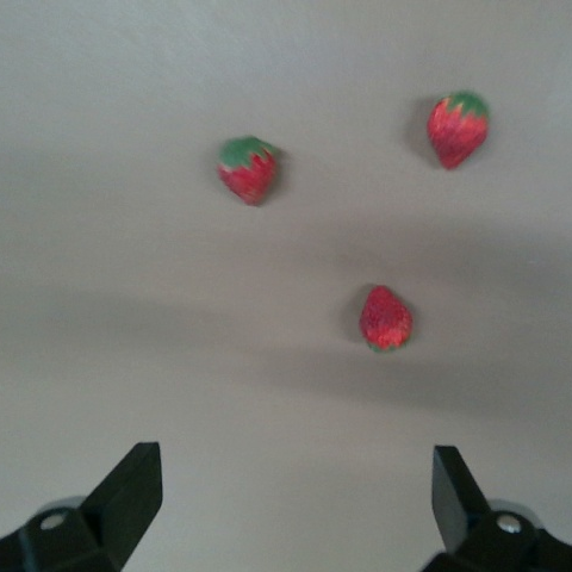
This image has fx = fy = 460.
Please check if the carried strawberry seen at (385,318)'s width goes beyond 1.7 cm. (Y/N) Y
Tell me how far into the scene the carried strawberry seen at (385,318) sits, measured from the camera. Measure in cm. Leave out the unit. 26.7
